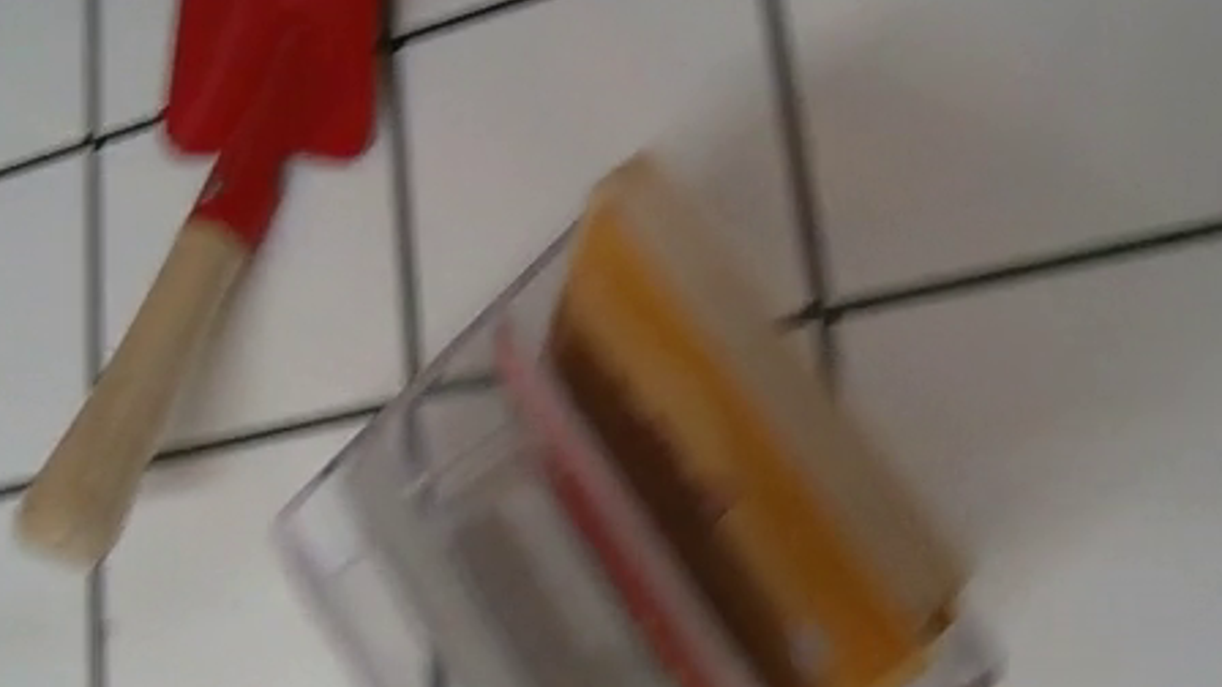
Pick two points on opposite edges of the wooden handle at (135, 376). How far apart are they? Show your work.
Physical size ≈ 9.2 cm
Opposite edges: (52, 555), (208, 221)
Size in the image = sqrt((208 - 52)^2 + (555 - 221)^2) = 369 px
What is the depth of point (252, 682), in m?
0.27
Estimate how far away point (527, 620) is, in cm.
24.5
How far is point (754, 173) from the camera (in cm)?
24.6
